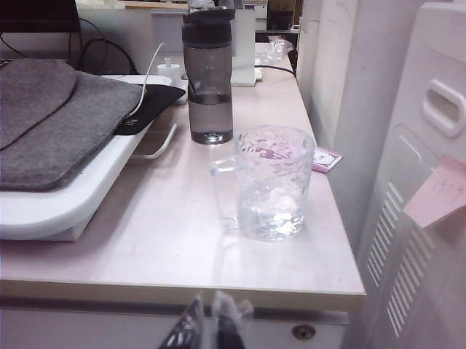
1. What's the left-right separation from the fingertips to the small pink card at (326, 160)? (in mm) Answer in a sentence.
Compared with the fingertips, the small pink card at (326, 160) sits off to the side by 131 mm right.
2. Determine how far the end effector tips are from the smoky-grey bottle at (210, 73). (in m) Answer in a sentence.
Right now, the smoky-grey bottle at (210, 73) is 0.426 m from the gripper tips.
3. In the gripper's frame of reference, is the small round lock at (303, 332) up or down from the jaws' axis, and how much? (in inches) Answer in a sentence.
For the arm to point straight at the small round lock at (303, 332), its up/down shift in the tool frame is 9.0 in down.
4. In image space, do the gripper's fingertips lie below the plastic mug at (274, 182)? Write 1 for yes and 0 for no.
1.
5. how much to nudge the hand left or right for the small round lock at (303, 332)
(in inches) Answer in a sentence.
The side-to-side move that centers the gripper on the small round lock at (303, 332) is 2.9 in right.
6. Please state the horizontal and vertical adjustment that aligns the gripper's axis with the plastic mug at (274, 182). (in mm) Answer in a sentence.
The alignment correction needed for the plastic mug at (274, 182) in the end effector's frame is 40 mm right and 71 mm down.
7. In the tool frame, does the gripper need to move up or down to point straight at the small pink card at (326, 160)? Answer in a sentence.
To aim directly at the small pink card at (326, 160), the end effector must shift, in its own frame, down.
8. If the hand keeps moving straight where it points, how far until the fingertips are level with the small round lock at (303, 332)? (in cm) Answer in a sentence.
The fingertips would come level with the small round lock at (303, 332) after a forward move of 15.7 cm.
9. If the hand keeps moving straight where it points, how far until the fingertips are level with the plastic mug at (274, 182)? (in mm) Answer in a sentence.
Projected onto the approach axis, the distance from the fingertips to the plastic mug at (274, 182) comes to 195 mm.
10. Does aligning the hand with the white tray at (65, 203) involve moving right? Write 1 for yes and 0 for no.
0
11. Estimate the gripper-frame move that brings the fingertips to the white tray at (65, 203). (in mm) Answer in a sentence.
In the end effector's own frame, reaching the white tray at (65, 203) takes a move of 148 mm left, 87 mm down and 182 mm forward.
